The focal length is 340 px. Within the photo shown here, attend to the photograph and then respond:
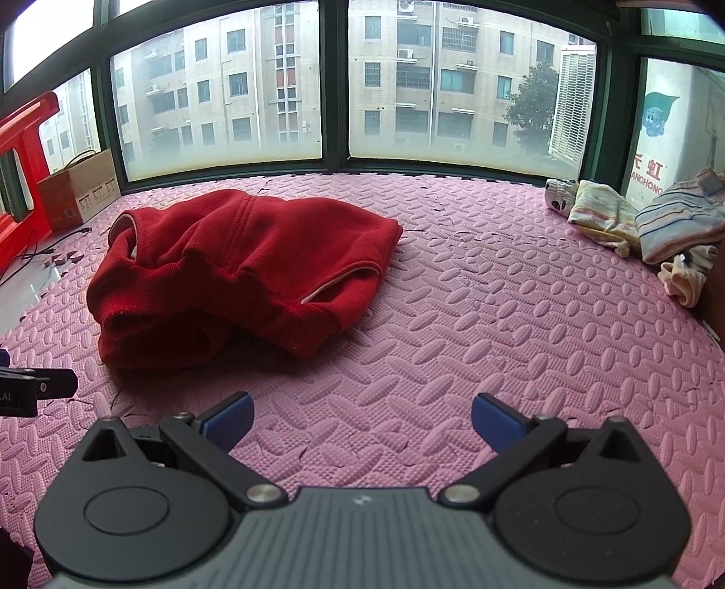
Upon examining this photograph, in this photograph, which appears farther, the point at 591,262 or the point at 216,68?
the point at 216,68

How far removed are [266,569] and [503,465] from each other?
0.052 metres

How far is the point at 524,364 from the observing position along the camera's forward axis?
0.765 ft

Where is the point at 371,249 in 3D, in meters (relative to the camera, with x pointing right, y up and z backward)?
(0.009, 0.059, -0.309)

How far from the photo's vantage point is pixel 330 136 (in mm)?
620

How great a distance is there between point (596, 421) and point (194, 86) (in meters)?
0.900

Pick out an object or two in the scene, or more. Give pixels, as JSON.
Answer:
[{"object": "window", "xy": [335, 86]}]

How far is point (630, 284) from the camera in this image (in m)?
0.324

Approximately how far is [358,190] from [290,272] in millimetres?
354

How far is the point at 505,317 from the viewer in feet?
0.916

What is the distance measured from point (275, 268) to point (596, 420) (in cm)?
25.4

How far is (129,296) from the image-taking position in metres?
0.174

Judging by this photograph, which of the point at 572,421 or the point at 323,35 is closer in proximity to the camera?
the point at 572,421

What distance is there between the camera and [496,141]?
0.636 meters

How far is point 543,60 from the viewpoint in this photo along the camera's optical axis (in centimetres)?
49.4

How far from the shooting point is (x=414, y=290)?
31.1 cm

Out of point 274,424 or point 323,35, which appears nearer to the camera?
point 274,424

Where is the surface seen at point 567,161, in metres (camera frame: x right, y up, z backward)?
(0.494, 0.366, -0.638)
